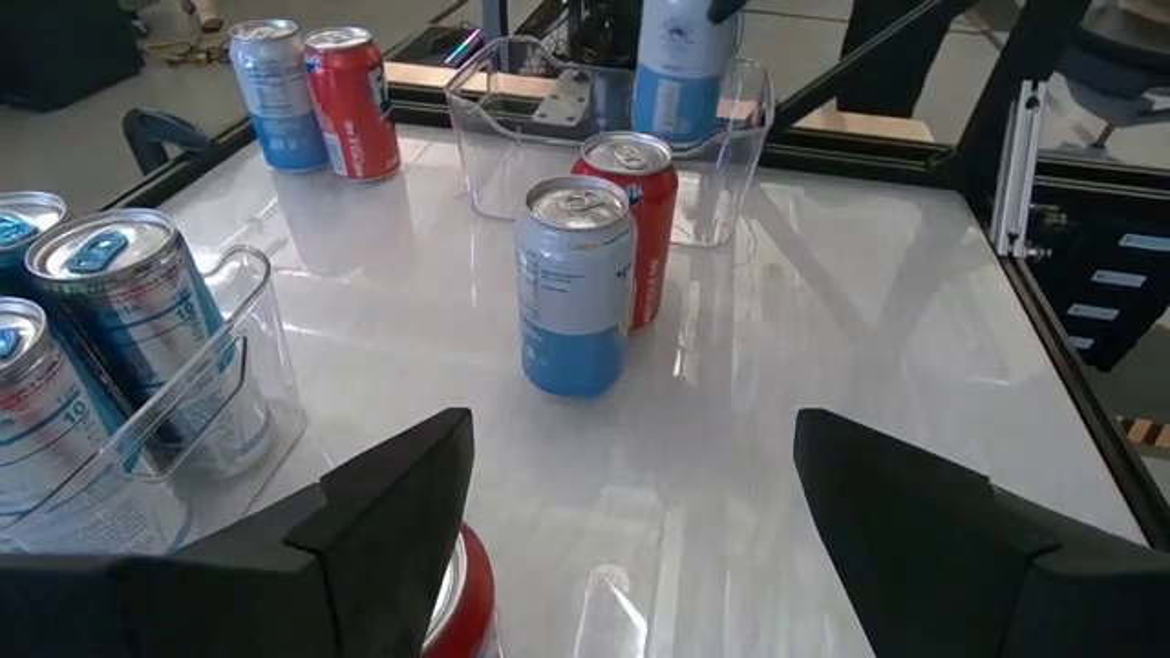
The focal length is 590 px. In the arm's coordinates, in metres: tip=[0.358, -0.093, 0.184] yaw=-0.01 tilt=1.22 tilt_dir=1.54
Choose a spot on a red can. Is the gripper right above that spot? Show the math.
Red can: pixel (465, 594)
Where the gripper would land: below the picture
Gap right in the picture ≈ -0.042 m
Gap up in the picture ≈ 0.006 m
Picture right, in the arm's axes = (cos(yaw), sin(yaw)) = (cos(-0.01), sin(-0.01)) = (1.000, -0.010)
Picture up, in the arm's axes = (-sin(yaw), cos(yaw)) = (0.010, 1.000)
Move = gap right × picture right + gap up × picture up = -0.042 × (1.000, -0.010) + 0.006 × (0.010, 1.000) = (-0.042, 0.006) m
Goal = tip + move = (0.358, -0.093) + (-0.042, 0.006) = (0.316, -0.087) m
Distance to move = √((-0.042)² + 0.006²) = 0.042 m
Lined up (within 0.02 m)? 0.042 ≥ 0.02, so no
